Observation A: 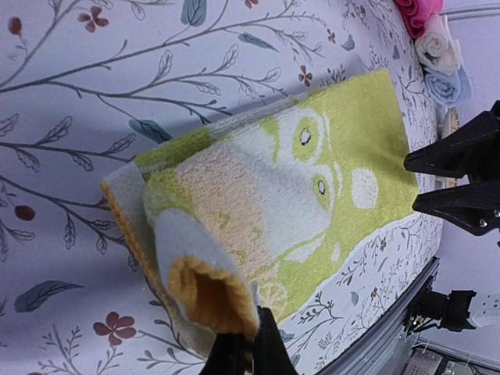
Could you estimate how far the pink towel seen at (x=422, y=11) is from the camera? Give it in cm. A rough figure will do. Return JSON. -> {"value_cm": 27}
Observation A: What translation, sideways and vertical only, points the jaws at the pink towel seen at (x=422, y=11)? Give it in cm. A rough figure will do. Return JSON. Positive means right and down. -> {"right_cm": 25, "down_cm": -19}
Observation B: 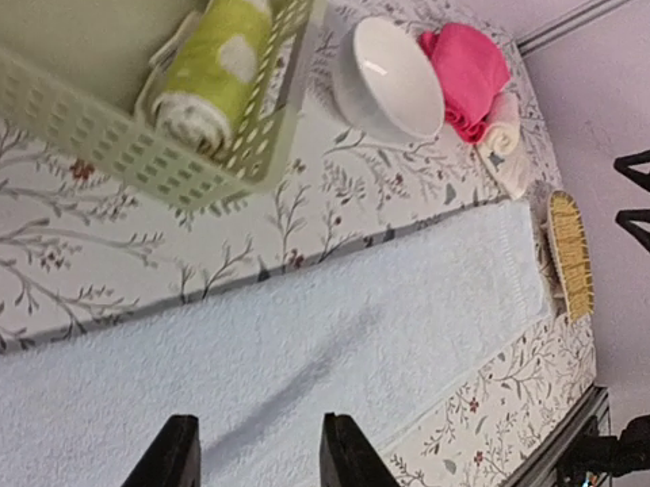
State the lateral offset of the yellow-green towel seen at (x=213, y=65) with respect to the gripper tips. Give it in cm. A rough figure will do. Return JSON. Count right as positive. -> {"right_cm": -3}
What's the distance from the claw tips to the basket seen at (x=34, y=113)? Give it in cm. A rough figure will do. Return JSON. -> {"value_cm": 20}
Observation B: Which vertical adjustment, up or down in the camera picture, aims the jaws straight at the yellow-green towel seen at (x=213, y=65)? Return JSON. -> {"value": "up"}
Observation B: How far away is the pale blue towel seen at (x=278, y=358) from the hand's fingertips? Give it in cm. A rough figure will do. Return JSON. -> {"value_cm": 22}
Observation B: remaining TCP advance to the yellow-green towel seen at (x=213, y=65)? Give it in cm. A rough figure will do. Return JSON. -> {"value_cm": 23}
